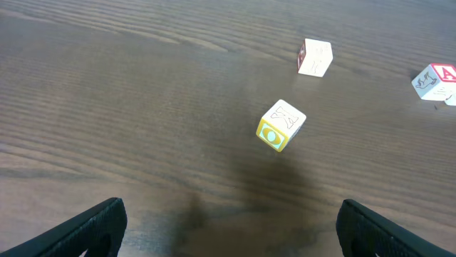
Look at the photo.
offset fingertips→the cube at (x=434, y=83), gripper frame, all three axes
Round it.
right by 23cm; up by 0cm; forward by 19cm
